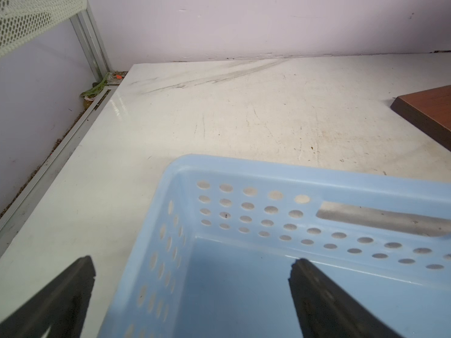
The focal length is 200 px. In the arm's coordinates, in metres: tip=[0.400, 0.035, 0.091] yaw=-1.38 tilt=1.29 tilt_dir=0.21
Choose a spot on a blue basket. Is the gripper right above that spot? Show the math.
Blue basket: at (232, 220)
Spot straight below the gripper: (205, 310)
Gap right in the picture ≈ 0.025 m
Gap up in the picture ≈ 0.050 m
Picture right, in the arm's axes = (cos(yaw), sin(yaw)) = (cos(-1.38), sin(-1.38)) = (0.190, -0.982)
Picture up, in the arm's axes = (-sin(yaw), cos(yaw)) = (0.982, 0.190)
Move = gap right · picture right + gap up · picture up = 0.025 · (0.190, -0.982) + 0.050 · (0.982, 0.190) = (0.054, -0.015) m
New position = tip + move = (0.400, 0.035) + (0.054, -0.015) = (0.454, 0.020) m
Distance to move = √(0.054² + (-0.015)²) = 0.056 m
Lined up (within 0.02 m)? 0.056 ≥ 0.02, so no
